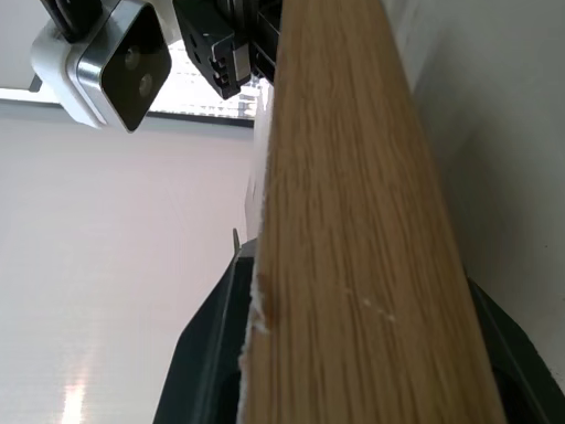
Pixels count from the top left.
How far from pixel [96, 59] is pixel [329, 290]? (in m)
0.126
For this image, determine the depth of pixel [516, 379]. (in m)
0.066
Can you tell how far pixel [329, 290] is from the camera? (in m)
0.061
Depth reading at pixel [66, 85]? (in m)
0.151
